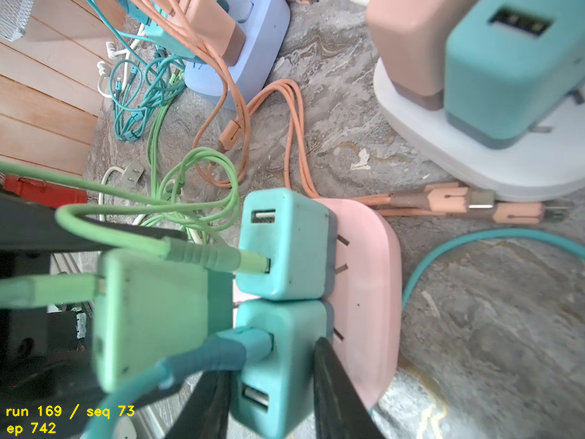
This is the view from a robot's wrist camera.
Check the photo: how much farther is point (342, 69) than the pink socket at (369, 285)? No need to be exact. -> 62 mm.
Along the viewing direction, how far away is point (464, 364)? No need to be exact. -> 122 mm.
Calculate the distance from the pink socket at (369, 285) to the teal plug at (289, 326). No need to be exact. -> 47 mm.
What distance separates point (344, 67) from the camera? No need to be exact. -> 176 mm.
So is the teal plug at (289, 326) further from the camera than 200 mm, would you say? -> Nope.
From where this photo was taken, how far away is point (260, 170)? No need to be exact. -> 205 mm.
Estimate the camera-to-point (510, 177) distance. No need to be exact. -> 99 mm.
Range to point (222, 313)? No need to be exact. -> 94 mm.
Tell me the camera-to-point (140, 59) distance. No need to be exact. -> 360 mm.
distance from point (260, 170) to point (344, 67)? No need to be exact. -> 93 mm.
